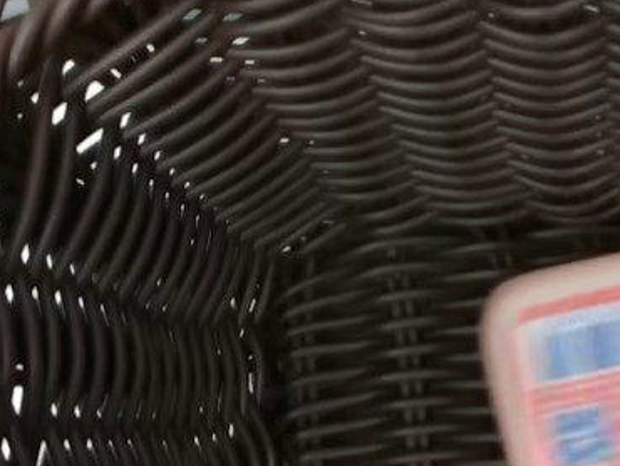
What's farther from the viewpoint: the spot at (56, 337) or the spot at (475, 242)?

Depth comparison of the spot at (56, 337) and the spot at (475, 242): the farther is the spot at (475, 242).

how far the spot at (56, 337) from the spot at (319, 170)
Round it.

Between the spot at (56, 337) and the spot at (319, 170), the distance is 7 cm.

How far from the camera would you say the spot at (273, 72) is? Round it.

Relative to the camera, the spot at (273, 72) sits at a depth of 19 cm.

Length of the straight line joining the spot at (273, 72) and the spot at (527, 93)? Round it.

In the real scene, the spot at (273, 72) and the spot at (527, 93) are separated by 5 cm, point to point.

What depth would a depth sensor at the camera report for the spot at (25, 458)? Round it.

The depth of the spot at (25, 458) is 17 cm.

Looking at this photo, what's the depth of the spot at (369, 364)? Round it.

The spot at (369, 364) has a depth from the camera of 24 cm.

